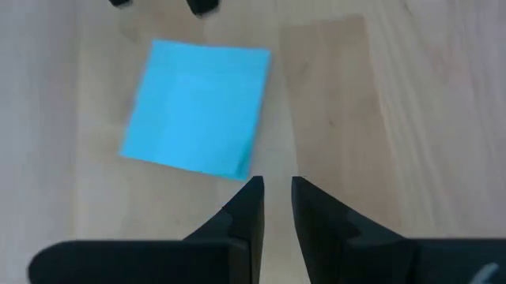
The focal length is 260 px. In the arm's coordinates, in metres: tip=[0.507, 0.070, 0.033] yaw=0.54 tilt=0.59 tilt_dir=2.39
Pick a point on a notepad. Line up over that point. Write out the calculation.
Notepad: pixel (196, 110)
Going straight down, the gripper lands at: (283, 191)
Offset right in the image ≈ -0.047 m
Offset up in the image ≈ 0.046 m
Image right, in the arm's axes = (cos(yaw), sin(yaw)) = (cos(0.54), sin(0.54)) = (0.858, 0.514)
Image up, in the arm's axes = (-sin(yaw), cos(yaw)) = (-0.514, 0.858)
Move = offset right × image right + offset up × image up = -0.047 × (0.858, 0.514) + 0.046 × (-0.514, 0.858) = (-0.064, 0.015) m
New position = tip + move = (0.507, 0.070) + (-0.064, 0.015) = (0.443, 0.085) m
Distance to move = √((-0.064)² + 0.015²) = 0.066 m
Already lined up (within 0.02 m)? 0.066 ≥ 0.02, so no
